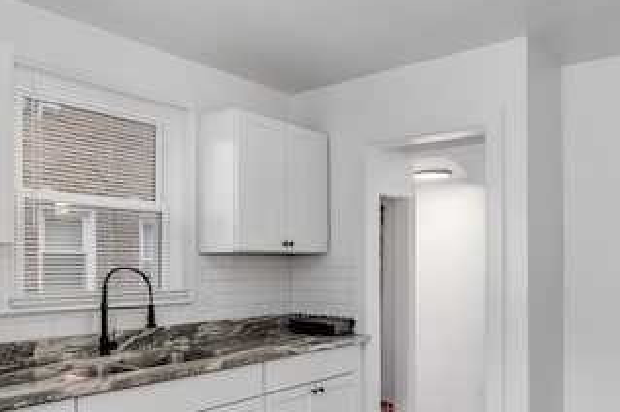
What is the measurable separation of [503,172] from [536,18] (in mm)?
769

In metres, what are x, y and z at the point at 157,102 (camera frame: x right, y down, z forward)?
(-0.84, -0.56, 3.38)

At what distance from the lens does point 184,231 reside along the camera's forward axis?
3436mm

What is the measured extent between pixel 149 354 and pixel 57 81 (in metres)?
1.41

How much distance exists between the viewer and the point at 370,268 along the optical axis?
3693 millimetres

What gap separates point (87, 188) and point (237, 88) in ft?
4.11

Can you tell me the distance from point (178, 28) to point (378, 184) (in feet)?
5.02

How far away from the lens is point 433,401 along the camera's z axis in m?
5.15

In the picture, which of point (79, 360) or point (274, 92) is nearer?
point (79, 360)

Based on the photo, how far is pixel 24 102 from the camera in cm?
282

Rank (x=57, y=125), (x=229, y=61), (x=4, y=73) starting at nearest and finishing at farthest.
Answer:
(x=4, y=73) < (x=57, y=125) < (x=229, y=61)

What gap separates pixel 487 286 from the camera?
314 centimetres

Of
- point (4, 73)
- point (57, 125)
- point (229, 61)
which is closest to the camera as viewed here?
point (4, 73)

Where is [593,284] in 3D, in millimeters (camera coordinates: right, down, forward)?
(1697, 472, 3354)

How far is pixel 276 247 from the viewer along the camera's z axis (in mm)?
3546

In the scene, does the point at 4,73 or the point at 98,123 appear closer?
the point at 4,73

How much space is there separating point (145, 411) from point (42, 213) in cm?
111

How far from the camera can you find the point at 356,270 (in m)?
3.72

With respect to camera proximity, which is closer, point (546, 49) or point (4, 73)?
point (4, 73)

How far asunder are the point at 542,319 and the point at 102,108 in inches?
103

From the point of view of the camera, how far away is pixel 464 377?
501 cm

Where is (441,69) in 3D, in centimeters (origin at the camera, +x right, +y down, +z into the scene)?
(77, -78, 344)

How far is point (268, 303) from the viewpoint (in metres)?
3.91
